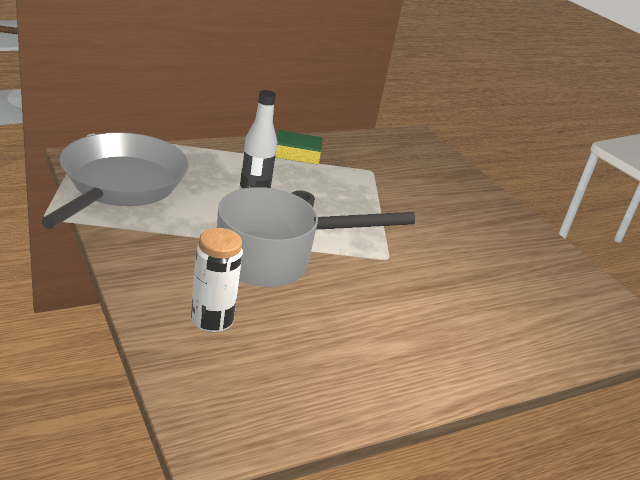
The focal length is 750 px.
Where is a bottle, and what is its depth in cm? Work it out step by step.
Position in the image: (260, 145)
Edge pixels: (245, 138), (276, 142)
Span in the image = √((276 - 245)² + (142 - 138)²) = 31 px
Actual span ≈ 5.7 cm
Distance = focal length × actual span / span in the image = 750 × 5.7 / 31 = 137.9 cm
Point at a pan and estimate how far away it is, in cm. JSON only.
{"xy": [119, 171], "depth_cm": 147.8}
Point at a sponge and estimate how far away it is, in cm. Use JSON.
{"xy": [298, 147], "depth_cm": 162.9}
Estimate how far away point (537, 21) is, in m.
5.558
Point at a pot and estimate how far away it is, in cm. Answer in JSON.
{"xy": [283, 222], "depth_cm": 136.1}
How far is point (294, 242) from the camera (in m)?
1.213
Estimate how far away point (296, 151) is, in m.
1.635
